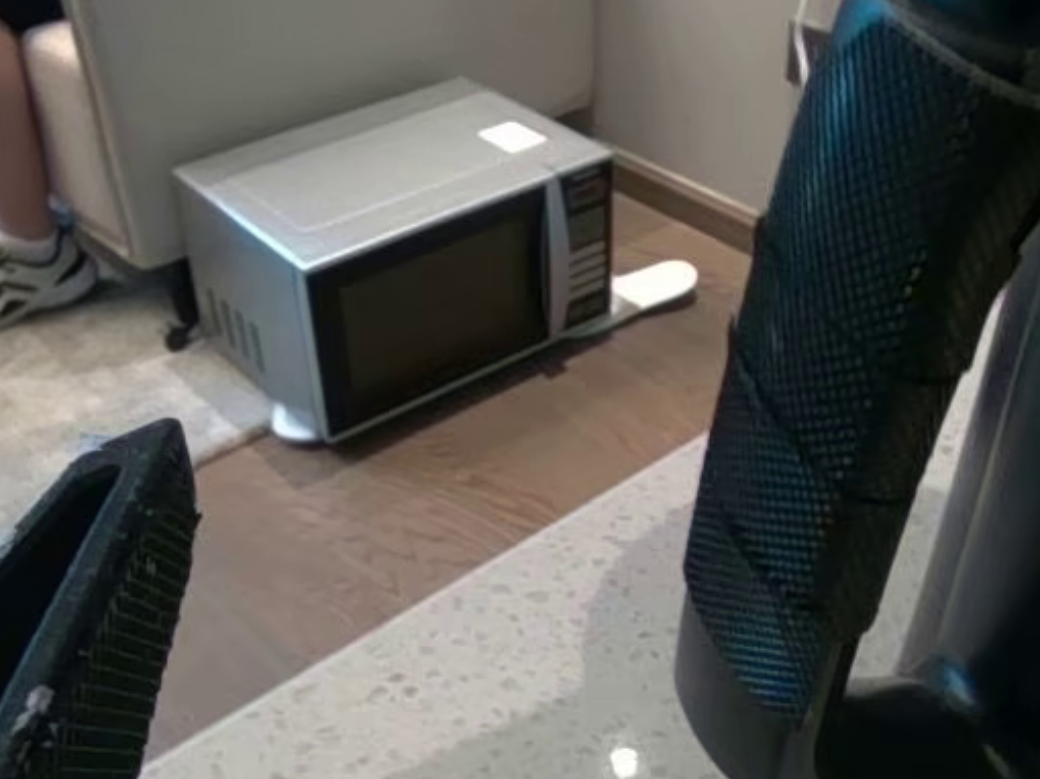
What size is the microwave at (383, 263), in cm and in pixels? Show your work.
Physical size ≈ 56.4 cm
Edges: (203, 320), (610, 193)
Size in pixels = √((610 - 203)² + (320 - 193)²) = 426 px
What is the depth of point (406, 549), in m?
1.500
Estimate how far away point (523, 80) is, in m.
2.090
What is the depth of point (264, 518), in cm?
154.3
